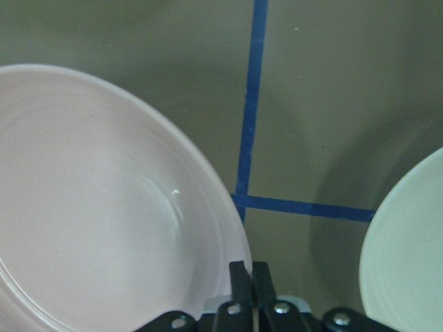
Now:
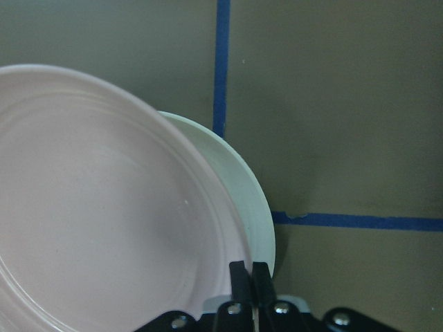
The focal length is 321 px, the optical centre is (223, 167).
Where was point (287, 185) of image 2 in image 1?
out of view
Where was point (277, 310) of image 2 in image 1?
on the gripper
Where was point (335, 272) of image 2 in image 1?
out of view
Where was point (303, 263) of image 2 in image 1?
out of view
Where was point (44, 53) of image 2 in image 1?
[395, 31]
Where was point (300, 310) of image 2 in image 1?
on the gripper
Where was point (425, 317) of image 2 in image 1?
out of view
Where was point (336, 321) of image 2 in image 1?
on the gripper
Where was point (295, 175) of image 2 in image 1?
out of view
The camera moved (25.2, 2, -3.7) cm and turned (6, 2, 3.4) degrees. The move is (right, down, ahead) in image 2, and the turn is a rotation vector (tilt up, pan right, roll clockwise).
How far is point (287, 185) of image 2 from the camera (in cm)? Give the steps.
In image 1: out of view, so can't triangulate
Estimated depth ~ 25.0 cm
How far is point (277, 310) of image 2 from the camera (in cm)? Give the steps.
In image 1: it moves with the camera, so can't triangulate
Estimated depth ~ 11.2 cm
